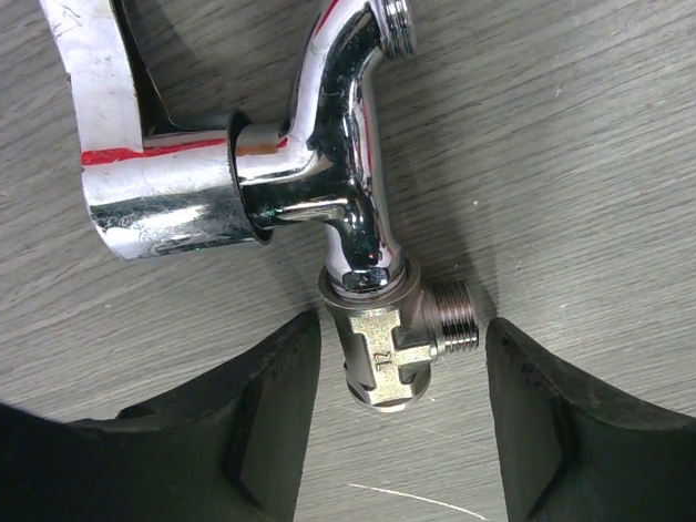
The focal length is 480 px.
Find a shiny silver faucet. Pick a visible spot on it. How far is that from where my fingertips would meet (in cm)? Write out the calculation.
Where the fingertips would meet: at (399, 326), depth ≈ 14.9 cm
Shiny silver faucet: at (197, 182), depth ≈ 8.7 cm
Ahead = object depth - fingertip depth = 8.7 - 14.9 = -6.2 cm
Right of the fingertips ≈ -3.6 cm
Down from the fingertips ≈ -3.4 cm
Distance = sqrt(ahead^2 + right^2 + down^2) = sqrt((-6.2)^2 + (-3.6)^2 + (-3.4)^2) = 7.9 cm
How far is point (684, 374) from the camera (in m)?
0.173
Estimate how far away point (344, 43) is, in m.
0.080
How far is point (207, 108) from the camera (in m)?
0.105
